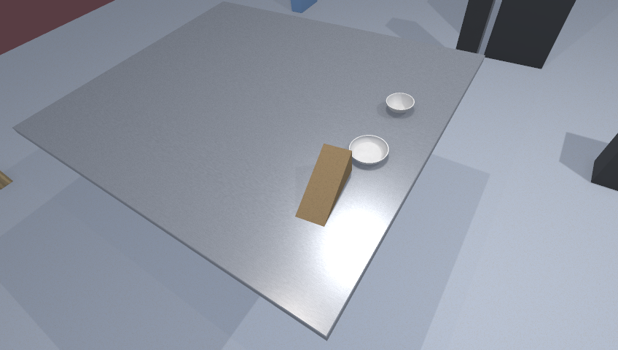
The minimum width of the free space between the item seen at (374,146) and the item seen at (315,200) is 23 mm.
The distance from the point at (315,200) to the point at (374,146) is 273 mm.
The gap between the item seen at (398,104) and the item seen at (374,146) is 133 mm.
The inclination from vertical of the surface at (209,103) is 90 degrees.
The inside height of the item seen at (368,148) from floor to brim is 18 mm.
